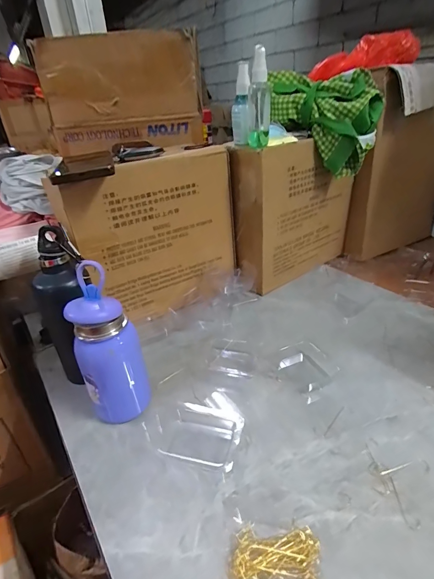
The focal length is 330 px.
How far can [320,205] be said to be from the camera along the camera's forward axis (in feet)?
2.23

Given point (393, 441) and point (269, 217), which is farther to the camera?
point (269, 217)

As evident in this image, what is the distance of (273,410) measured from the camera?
0.43m

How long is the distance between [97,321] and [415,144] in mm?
784

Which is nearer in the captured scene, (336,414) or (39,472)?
(336,414)

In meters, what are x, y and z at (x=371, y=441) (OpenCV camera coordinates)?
(0.176, 0.172, 0.380)

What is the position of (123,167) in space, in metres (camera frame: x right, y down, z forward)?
(-0.143, -0.186, 0.513)

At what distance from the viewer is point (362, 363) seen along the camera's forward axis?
0.49 m

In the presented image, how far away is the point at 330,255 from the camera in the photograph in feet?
2.55

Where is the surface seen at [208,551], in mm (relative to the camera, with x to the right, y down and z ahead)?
(-7, 235, 300)

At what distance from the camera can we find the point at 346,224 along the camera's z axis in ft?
2.54

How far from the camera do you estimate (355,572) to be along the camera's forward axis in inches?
11.00

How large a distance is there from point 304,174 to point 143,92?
43.6 cm

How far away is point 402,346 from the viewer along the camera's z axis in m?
0.52

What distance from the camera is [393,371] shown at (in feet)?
1.56

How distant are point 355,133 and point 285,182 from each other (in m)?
0.14

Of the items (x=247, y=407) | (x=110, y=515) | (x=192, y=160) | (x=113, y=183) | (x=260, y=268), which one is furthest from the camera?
(x=260, y=268)

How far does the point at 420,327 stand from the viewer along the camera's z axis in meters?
0.56

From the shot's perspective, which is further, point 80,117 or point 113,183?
point 80,117

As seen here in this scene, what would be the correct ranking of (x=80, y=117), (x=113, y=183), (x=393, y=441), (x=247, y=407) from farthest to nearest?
(x=80, y=117) → (x=113, y=183) → (x=247, y=407) → (x=393, y=441)

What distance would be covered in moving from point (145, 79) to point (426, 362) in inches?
30.51

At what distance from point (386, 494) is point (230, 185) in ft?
1.62

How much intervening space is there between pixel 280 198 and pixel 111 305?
37.4 cm
